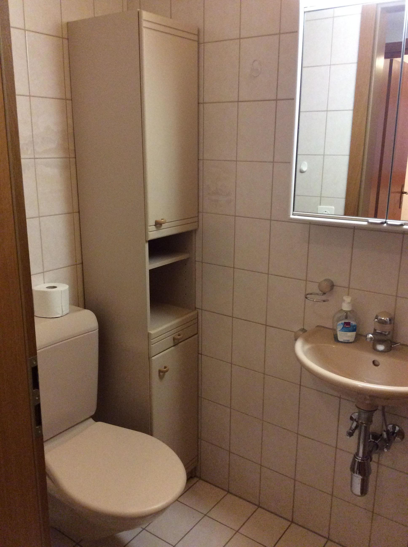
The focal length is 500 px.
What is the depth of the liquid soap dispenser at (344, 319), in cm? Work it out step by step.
Edge pixels: (344, 295), (344, 342)
Physical span ≈ 15.2 cm
Span in the image = 342 - 295 = 47 px
Depth = focal length × physical span / span in the image = 500 × 15.2 / 47 = 161.7 cm
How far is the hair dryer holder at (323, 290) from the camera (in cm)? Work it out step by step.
Edge pixels: (309, 300), (332, 280)
Physical span ≈ 10.0 cm
Span in the image = √((332 - 309)² + (300 - 280)²) = 30 px
Depth = focal length × physical span / span in the image = 500 × 10.0 / 30 = 166.7 cm
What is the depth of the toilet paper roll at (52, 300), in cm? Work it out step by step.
Edge pixels: (33, 300), (68, 300)
Physical span ≈ 12.4 cm
Span in the image = 68 - 33 = 35 px
Depth = focal length × physical span / span in the image = 500 × 12.4 / 35 = 177.1 cm
